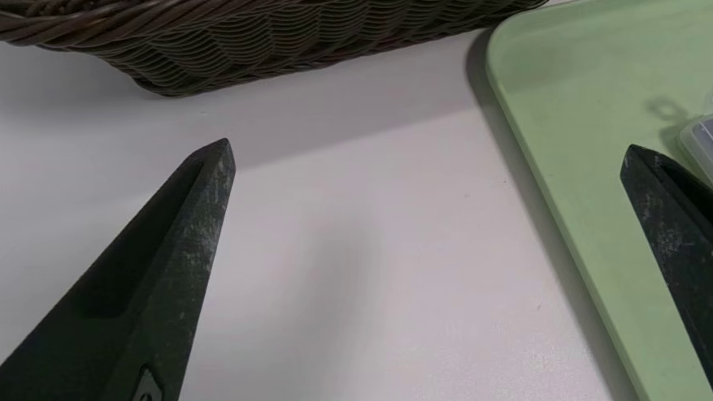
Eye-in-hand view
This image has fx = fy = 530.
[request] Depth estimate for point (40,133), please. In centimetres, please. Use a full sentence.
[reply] Point (40,133) has a depth from the camera of 27.0 centimetres.
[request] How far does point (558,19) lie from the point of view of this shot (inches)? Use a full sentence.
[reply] In this image, the depth of point (558,19) is roughly 11.2 inches.
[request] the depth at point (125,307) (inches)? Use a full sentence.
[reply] Relative to the camera, point (125,307) sits at a depth of 3.0 inches.
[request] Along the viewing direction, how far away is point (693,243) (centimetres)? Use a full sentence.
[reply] In this image, the depth of point (693,243) is roughly 9.1 centimetres.
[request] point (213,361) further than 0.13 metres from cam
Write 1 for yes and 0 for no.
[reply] 1
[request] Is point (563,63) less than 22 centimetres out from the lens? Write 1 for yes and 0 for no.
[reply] 0
